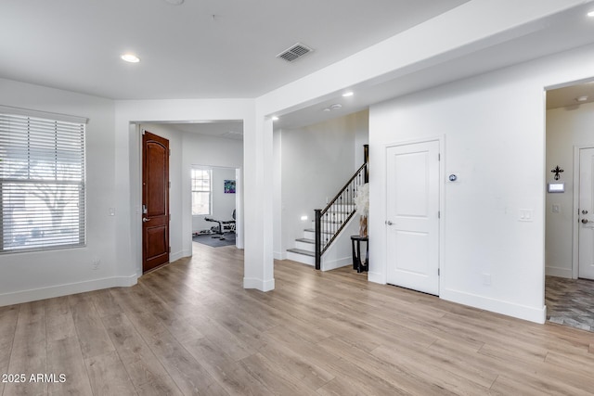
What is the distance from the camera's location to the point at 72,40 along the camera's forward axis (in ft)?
8.58

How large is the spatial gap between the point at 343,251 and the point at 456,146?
2853 mm

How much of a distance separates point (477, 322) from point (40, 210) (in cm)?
549

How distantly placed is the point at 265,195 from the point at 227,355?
2.25 meters

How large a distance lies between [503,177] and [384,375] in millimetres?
2595

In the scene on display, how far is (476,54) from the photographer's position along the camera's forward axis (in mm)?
2889

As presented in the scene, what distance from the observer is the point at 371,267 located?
15.1 ft

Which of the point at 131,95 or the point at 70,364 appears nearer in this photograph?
the point at 70,364

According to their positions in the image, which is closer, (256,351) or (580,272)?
(256,351)

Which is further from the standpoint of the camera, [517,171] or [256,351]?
[517,171]

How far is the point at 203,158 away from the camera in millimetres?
6824

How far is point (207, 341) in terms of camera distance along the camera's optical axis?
2670 millimetres

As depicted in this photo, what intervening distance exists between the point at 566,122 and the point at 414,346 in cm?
477

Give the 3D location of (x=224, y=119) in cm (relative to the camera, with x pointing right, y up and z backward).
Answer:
(-109, 119, -433)

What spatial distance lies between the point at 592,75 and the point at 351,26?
94.5 inches

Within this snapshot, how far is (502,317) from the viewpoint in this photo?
10.4 ft

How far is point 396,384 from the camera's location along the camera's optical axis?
2061mm

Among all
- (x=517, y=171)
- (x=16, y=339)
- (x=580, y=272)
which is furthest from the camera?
(x=580, y=272)

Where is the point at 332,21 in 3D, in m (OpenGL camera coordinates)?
(0.29, 1.45, -2.37)

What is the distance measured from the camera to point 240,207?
7.41 meters

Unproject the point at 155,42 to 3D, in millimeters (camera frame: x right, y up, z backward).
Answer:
(-1307, 1440, -2660)

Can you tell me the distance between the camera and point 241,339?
106 inches

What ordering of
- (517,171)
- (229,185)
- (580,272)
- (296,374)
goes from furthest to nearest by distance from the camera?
1. (229,185)
2. (580,272)
3. (517,171)
4. (296,374)
